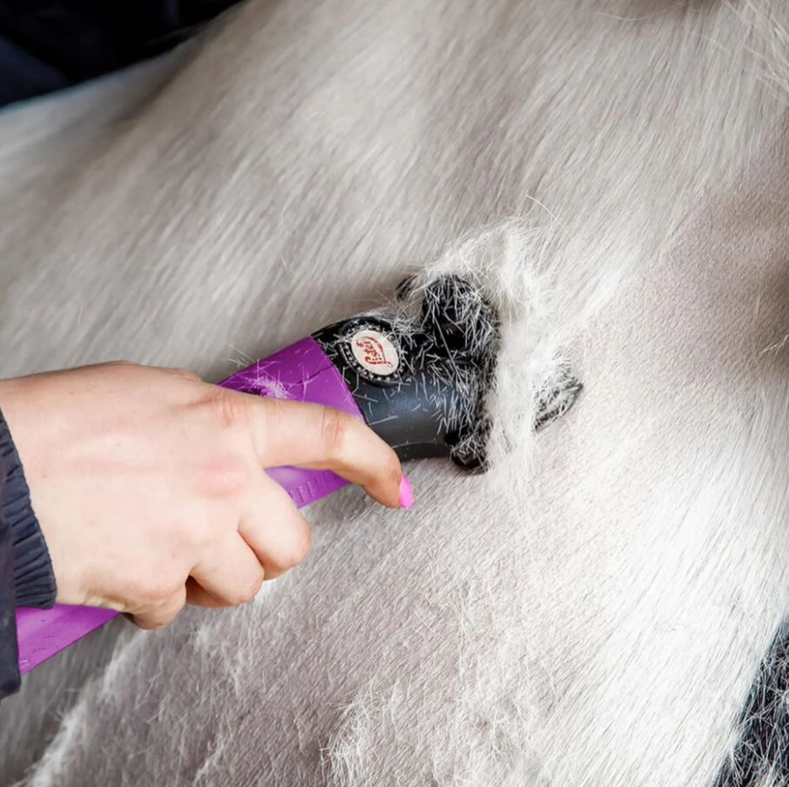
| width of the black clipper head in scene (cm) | 7.6 |
